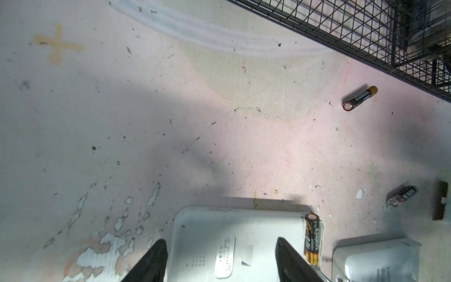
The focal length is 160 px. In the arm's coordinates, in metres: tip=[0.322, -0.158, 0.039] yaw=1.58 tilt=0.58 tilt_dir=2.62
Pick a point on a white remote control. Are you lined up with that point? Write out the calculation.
White remote control: at (234, 234)
Where the gripper would land: (208, 231)
Error right in the image ≈ 0.019 m
Error up in the image ≈ -0.004 m
Image right, in the arm's axes = (cos(yaw), sin(yaw)) = (cos(1.58), sin(1.58)) = (-0.009, 1.000)
Image up, in the arm's axes = (-sin(yaw), cos(yaw)) = (-1.000, -0.009)
Move = error right × image right + error up × image up = 0.019 × (-0.009, 1.000) + (-0.004) × (-1.000, -0.009) = (0.004, 0.019) m
Goal = tip + move = (0.322, -0.158) + (0.004, 0.019) = (0.326, -0.139) m
Distance to move = √(0.004² + 0.019²) = 0.019 m
Lined up (within 0.02 m)? 0.019 < 0.02, so yes
